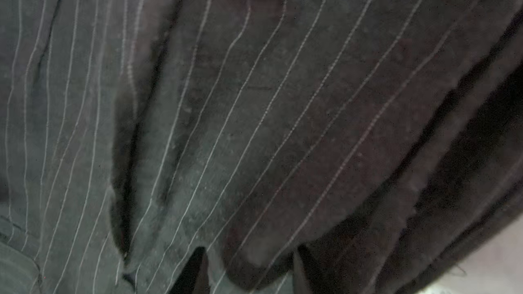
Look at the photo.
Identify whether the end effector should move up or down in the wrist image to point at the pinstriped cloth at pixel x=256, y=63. Up
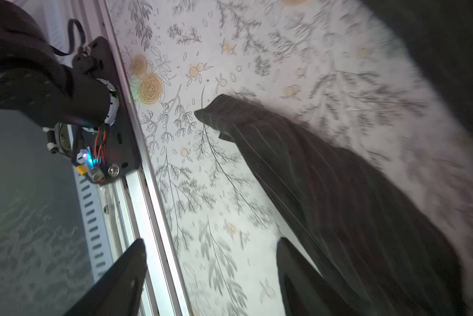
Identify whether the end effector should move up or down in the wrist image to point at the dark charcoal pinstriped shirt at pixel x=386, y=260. Down
